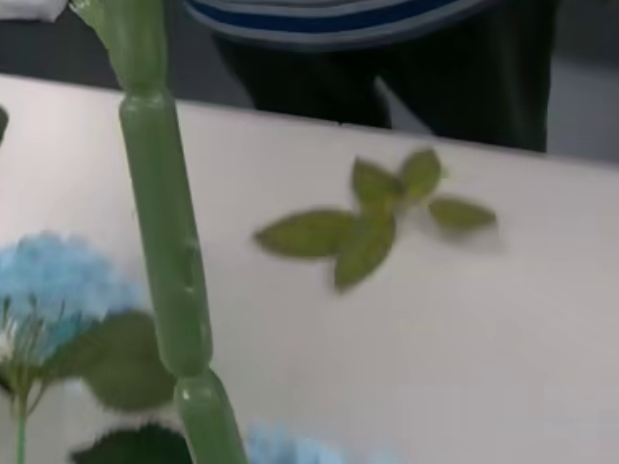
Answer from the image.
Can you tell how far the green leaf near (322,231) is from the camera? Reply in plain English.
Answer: Its depth is about 446 millimetres.
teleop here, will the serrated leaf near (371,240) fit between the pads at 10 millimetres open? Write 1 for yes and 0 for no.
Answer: 0
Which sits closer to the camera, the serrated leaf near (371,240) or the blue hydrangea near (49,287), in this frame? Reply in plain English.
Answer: I'd say the blue hydrangea.
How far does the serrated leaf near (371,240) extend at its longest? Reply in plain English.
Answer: Around 54 millimetres, longest side.
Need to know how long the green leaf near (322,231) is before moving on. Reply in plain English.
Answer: Around 68 millimetres long.
